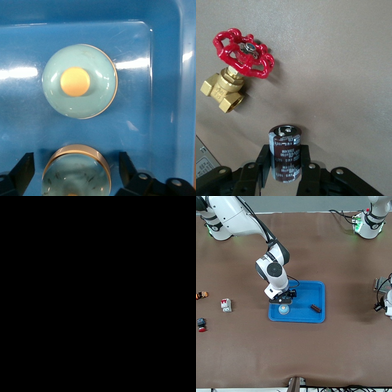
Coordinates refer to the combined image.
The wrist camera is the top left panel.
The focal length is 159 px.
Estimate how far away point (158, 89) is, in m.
0.136
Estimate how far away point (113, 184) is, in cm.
15.5
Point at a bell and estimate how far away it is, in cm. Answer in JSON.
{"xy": [79, 81], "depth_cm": 10.4}
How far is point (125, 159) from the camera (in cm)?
13.2
